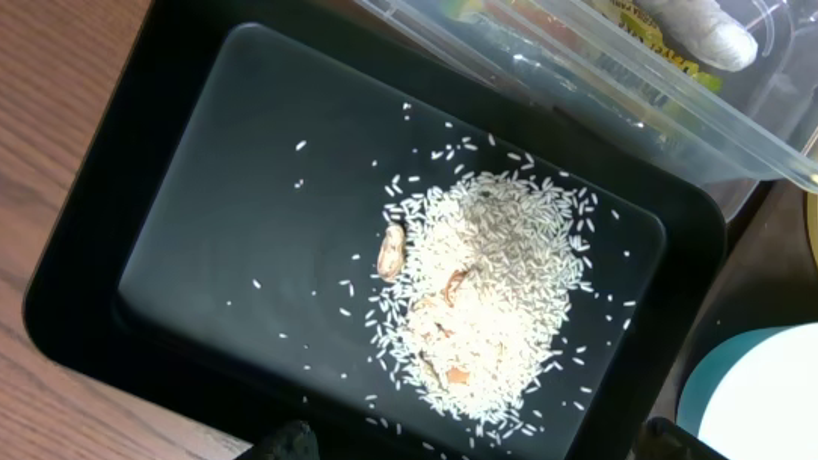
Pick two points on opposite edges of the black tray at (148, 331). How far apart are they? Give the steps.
Physical size ≈ 27.1 cm
Edge pixels: (94, 145), (656, 389)
Size in the image = √((656 - 94)² + (389 - 145)²) = 613 px
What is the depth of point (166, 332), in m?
0.25
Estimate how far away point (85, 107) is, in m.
0.24
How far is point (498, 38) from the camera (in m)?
0.23
